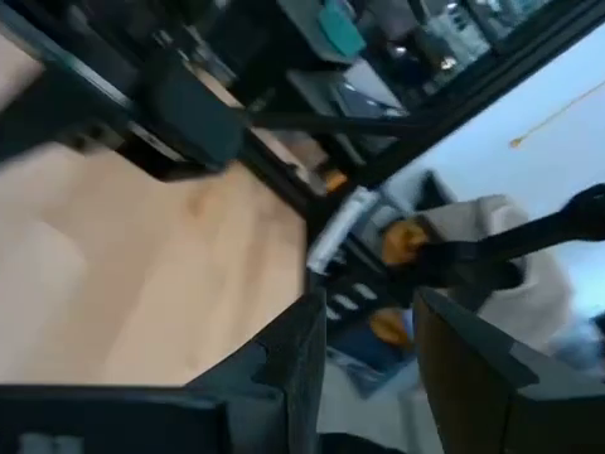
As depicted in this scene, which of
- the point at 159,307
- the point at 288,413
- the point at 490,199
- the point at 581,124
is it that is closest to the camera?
the point at 288,413

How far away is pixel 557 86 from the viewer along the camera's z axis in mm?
2799

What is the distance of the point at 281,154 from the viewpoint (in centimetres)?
71.6

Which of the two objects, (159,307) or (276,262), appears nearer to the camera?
(159,307)

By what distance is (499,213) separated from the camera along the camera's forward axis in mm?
1347

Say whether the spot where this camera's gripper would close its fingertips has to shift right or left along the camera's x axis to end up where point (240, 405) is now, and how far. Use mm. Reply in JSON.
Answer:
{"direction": "left", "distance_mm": 23}

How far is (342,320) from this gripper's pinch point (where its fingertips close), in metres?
0.71

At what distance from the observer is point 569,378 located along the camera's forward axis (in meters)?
0.06

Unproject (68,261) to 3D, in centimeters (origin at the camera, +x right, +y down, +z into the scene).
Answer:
(-17.4, 2.6, 31.4)

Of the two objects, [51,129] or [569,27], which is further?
[569,27]

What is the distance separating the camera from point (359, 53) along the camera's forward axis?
3.568 ft

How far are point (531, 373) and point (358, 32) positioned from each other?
1.14 m

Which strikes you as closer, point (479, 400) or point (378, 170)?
point (479, 400)

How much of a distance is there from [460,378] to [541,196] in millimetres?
3450

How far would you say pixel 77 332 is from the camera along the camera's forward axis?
0.29 m

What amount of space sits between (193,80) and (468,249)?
0.68 metres

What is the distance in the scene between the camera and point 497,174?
121.22 inches

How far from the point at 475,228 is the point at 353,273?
0.80m

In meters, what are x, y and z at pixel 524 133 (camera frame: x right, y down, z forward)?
(1.666, -0.703, 2.942)

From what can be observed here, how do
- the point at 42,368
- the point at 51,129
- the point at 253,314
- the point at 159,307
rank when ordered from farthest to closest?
1. the point at 253,314
2. the point at 159,307
3. the point at 42,368
4. the point at 51,129

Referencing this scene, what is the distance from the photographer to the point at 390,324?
3.986 feet

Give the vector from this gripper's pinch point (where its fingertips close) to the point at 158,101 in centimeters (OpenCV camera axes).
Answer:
(-6.3, -6.0, 2.5)

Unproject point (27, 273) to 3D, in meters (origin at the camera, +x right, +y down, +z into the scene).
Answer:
(-0.185, 0.031, 0.286)

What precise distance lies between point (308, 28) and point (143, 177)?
2.204ft

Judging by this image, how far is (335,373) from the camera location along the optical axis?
1.23m

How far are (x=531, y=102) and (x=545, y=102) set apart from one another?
0.09 meters

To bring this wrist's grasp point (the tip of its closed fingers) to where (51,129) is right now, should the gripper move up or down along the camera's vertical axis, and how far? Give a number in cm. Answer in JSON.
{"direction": "up", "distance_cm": 5.0}
